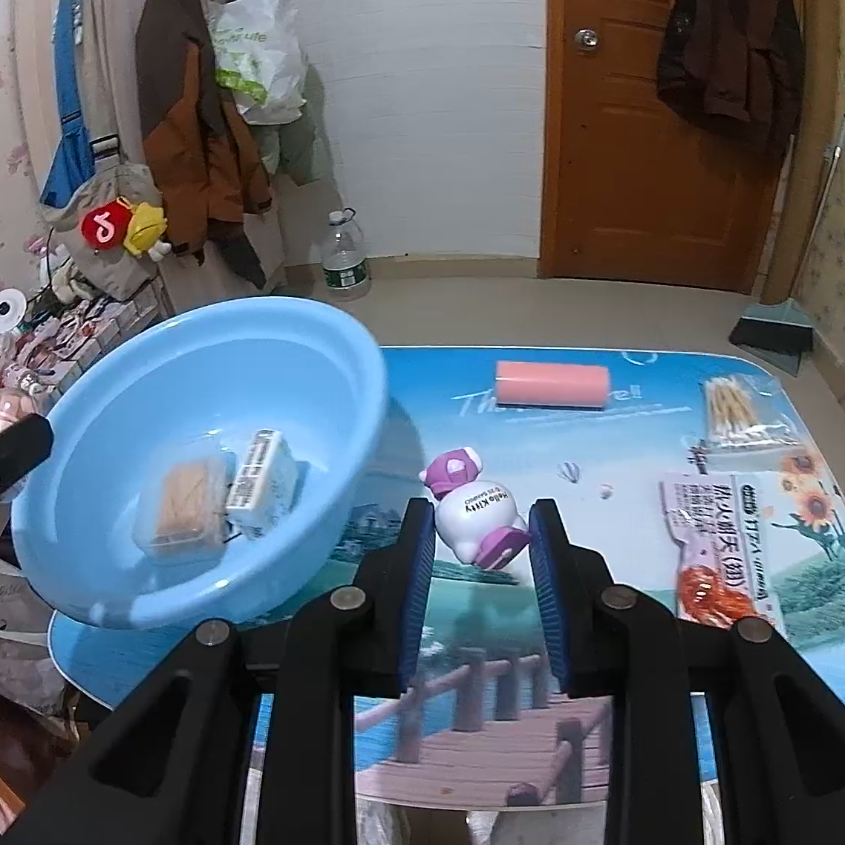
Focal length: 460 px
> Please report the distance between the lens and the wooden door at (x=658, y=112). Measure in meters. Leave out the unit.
1.207
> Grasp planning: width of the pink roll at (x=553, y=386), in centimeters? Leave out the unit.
3.5
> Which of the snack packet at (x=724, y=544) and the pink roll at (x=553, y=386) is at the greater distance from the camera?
pink roll
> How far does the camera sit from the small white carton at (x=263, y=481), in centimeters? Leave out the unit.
23.4
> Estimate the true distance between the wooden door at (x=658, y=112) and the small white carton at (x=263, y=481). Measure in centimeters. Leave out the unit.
154.8
